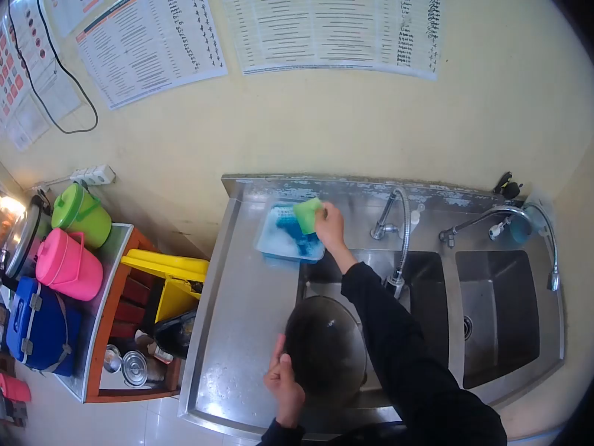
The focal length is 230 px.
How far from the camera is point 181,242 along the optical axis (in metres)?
1.161

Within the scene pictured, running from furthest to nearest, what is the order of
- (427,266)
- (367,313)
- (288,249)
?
(427,266) → (288,249) → (367,313)

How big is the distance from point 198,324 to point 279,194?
0.466 metres

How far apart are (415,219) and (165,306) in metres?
1.053

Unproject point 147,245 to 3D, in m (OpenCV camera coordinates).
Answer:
(-0.660, 0.101, 0.857)

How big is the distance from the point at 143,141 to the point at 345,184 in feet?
2.245

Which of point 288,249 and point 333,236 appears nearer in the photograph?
point 333,236

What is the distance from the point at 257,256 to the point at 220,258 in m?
0.113

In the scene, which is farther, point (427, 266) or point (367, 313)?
point (427, 266)

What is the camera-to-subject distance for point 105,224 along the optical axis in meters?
0.700

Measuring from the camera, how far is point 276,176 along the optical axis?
676 mm

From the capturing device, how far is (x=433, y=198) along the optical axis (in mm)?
776

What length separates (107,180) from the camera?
68.0cm

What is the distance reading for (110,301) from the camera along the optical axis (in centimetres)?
62.2

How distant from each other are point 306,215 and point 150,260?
1.679ft

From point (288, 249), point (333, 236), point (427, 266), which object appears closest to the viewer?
point (333, 236)

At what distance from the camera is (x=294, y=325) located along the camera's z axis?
0.457m

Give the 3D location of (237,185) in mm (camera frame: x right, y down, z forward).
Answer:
(-200, -126, 756)

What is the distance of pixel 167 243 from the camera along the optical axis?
118.8 centimetres

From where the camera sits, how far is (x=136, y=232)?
2.579ft

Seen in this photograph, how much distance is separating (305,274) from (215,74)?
2.320ft

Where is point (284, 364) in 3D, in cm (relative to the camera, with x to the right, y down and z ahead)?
(-1.8, 25.0, 34.9)
